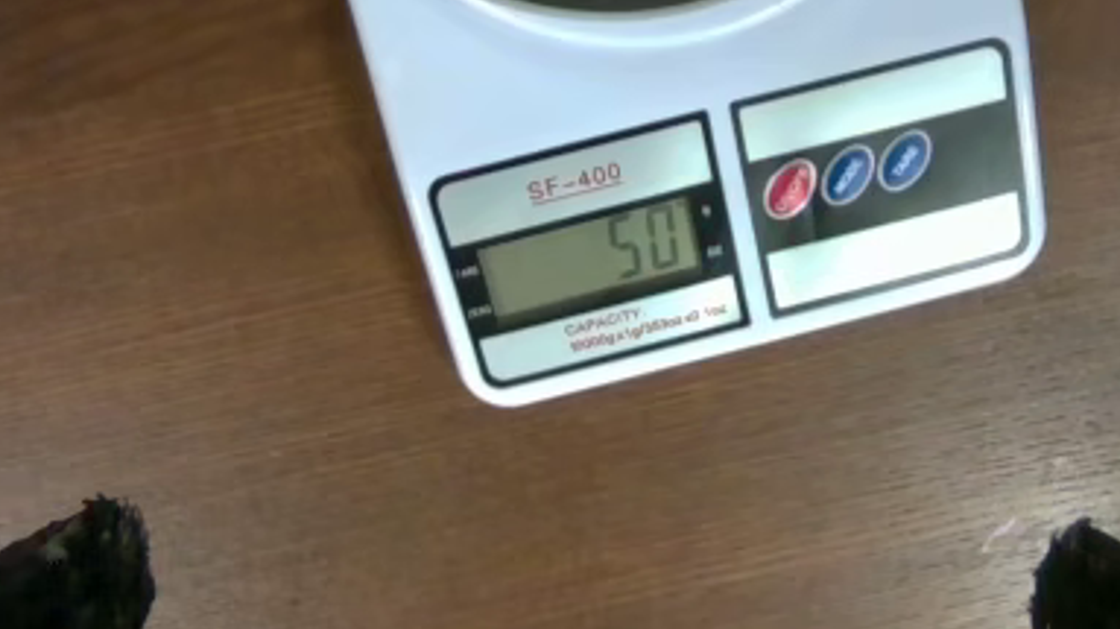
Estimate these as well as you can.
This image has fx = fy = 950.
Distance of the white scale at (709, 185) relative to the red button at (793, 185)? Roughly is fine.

0.02 meters

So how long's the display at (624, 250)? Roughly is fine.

0.05 meters

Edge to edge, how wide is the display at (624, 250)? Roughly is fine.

0.02 meters

